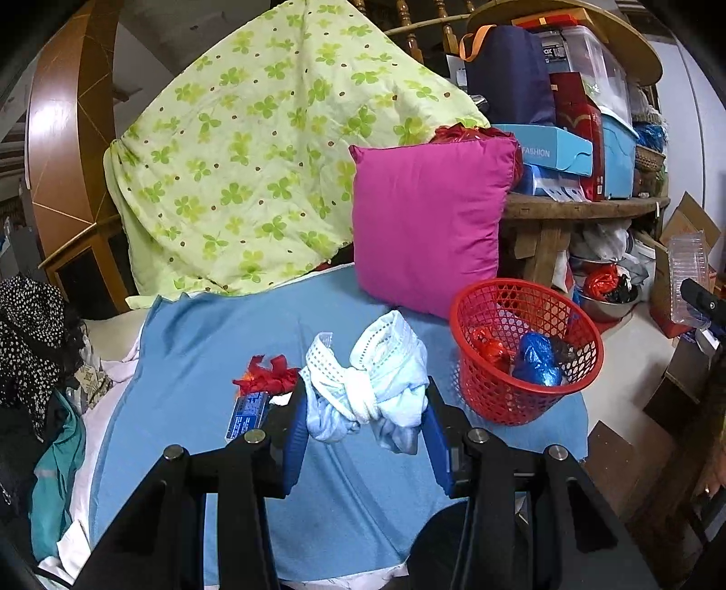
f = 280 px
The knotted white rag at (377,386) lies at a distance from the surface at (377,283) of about 54.2 centimetres.
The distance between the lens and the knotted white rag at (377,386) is 10.5 centimetres.
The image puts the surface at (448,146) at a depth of 43.0 centimetres.
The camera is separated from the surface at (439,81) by 60.1 centimetres.
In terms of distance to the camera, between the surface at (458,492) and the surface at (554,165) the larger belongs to the surface at (554,165).
